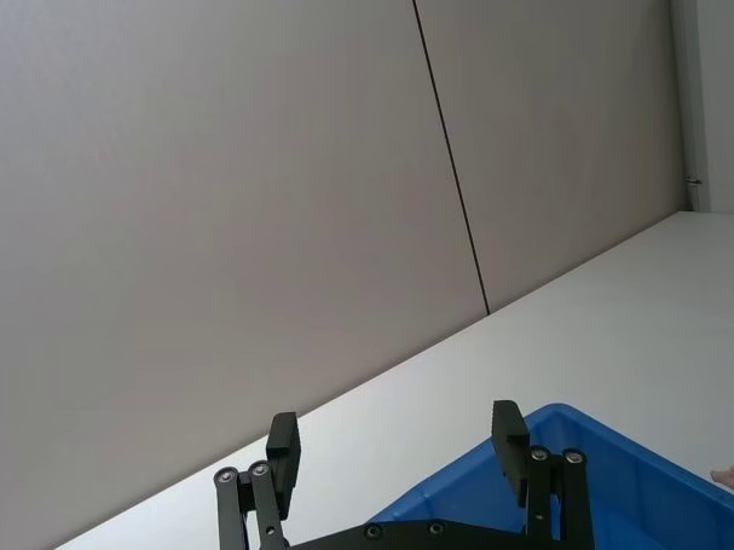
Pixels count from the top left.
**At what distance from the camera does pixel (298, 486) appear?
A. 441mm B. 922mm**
A

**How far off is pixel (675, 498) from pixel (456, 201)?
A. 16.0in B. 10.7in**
A

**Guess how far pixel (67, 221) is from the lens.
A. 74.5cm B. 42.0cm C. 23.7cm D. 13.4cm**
B

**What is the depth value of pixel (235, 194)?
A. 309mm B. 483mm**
B

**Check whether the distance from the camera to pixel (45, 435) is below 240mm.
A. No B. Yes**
A

